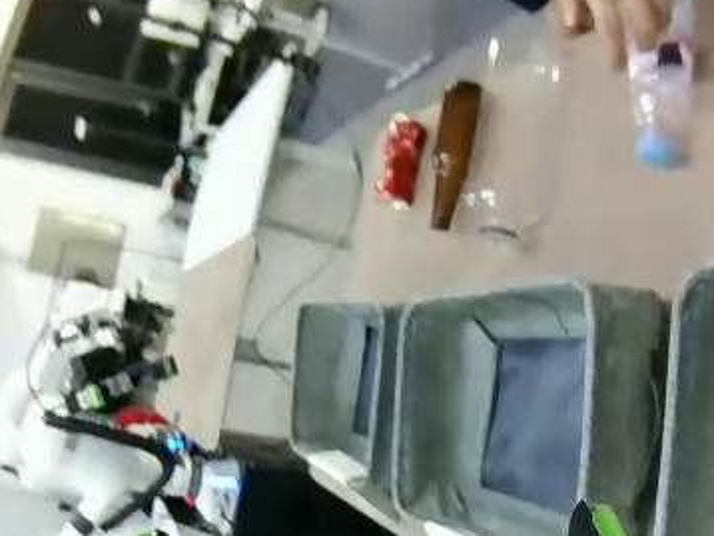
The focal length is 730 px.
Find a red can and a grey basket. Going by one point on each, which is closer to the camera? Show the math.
Red can: at (407, 134), depth: about 102.5 cm
Grey basket: at (455, 333), depth: about 75.2 cm
Depths: 75.2 < 102.5
Closer to the camera: grey basket
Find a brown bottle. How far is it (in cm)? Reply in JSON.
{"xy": [459, 112], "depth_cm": 85.7}
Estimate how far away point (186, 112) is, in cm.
540.2
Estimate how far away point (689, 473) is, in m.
0.413
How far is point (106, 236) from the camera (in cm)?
540.8
